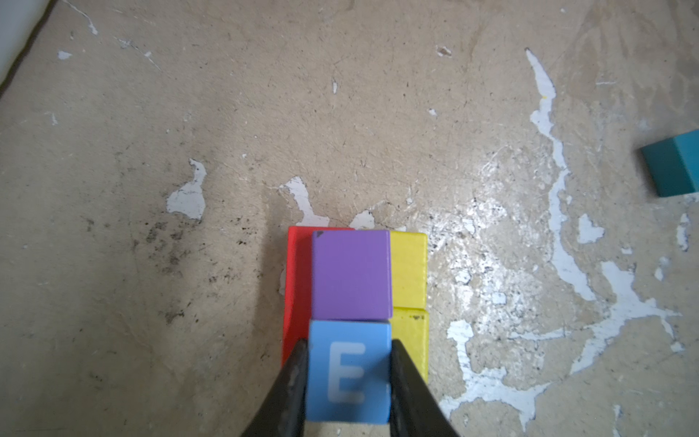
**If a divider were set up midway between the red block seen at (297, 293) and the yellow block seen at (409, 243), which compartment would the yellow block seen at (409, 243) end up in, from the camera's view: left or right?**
right

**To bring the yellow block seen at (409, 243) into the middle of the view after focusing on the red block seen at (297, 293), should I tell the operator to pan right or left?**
right

